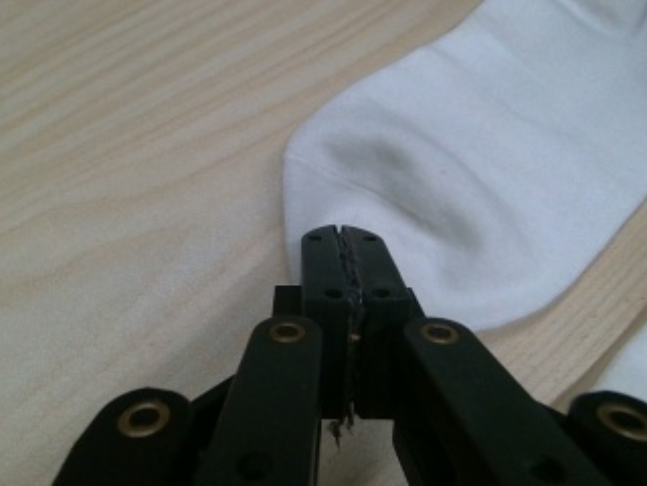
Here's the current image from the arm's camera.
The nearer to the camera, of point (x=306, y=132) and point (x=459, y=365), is point (x=459, y=365).
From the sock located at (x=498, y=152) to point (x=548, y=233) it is 1 inch.
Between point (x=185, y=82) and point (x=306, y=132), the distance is 2 inches.
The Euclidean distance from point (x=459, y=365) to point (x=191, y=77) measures 5 inches.
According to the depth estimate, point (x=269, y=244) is 5 inches from the camera.
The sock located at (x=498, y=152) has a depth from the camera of 5 inches.
